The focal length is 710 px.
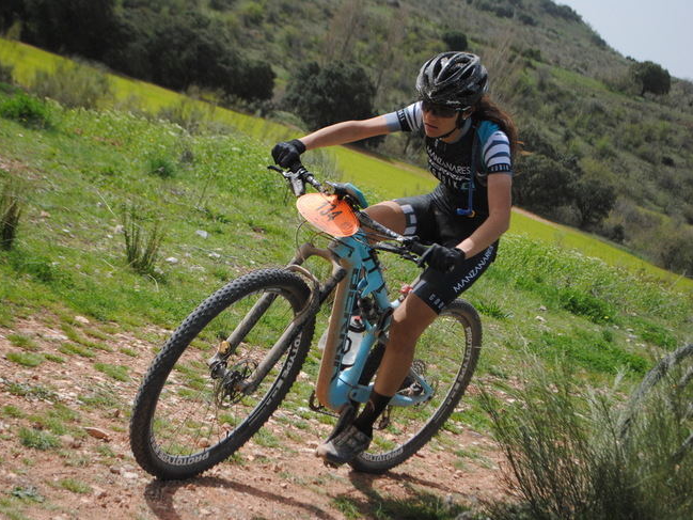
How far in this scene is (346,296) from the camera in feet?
12.7

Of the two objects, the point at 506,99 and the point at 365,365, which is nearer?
the point at 365,365

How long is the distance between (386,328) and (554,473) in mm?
1254

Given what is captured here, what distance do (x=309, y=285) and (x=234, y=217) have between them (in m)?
7.35

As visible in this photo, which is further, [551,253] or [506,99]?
[506,99]

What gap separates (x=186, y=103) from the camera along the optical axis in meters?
22.0

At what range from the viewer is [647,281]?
19.6 m

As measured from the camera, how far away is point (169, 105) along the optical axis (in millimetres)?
25162

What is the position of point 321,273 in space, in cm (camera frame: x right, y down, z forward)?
(-27, 15, 791)

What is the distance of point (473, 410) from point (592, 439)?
2.91 metres

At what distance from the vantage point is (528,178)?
52090 mm

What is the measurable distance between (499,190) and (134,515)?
7.99 feet

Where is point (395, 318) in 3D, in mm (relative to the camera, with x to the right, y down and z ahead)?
(283, 338, 4125)

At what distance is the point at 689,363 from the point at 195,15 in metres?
48.1

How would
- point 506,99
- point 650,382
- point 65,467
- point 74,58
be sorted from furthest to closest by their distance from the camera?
1. point 506,99
2. point 74,58
3. point 650,382
4. point 65,467

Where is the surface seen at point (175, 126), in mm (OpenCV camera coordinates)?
(-3909, -3054, 16260)

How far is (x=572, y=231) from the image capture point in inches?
1867

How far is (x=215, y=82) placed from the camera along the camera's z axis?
4420 centimetres

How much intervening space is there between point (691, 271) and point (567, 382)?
137 feet

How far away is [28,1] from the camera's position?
37041mm

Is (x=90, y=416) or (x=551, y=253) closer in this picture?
(x=90, y=416)

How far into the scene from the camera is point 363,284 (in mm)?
4003

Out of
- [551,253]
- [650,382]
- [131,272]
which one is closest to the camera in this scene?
[650,382]
